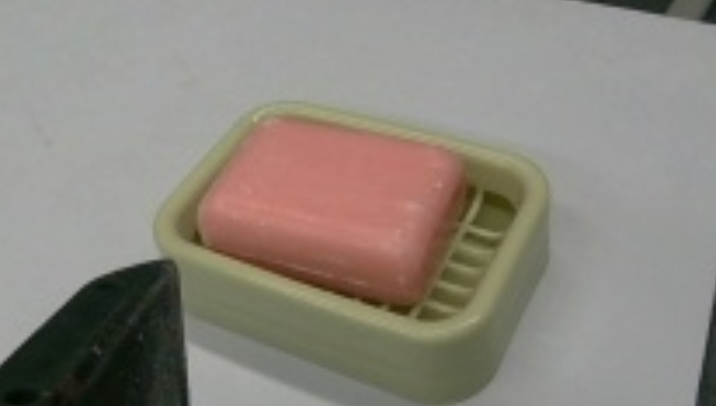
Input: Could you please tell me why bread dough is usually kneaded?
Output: Kneading develops the gluten, which gives the bread its structure and chew.
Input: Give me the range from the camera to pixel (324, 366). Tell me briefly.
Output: Around 24.6 cm.
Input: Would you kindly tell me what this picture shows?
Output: A pink bar of soap rests in a pale green dish with a slatted base, on a white surface, with dark gripper parts at the edges.
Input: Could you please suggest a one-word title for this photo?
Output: Soap
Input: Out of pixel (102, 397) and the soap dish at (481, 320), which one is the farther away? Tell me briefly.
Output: The soap dish at (481, 320) is more distant.
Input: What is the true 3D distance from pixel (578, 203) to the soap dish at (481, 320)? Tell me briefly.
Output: Looks like 9.2 cm.
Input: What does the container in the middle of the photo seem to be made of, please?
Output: Smooth, hard plastic
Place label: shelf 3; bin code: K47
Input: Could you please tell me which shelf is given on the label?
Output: The label gives shelf 3.
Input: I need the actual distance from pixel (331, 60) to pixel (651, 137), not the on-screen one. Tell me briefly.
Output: That's roughly 15.2 cm.
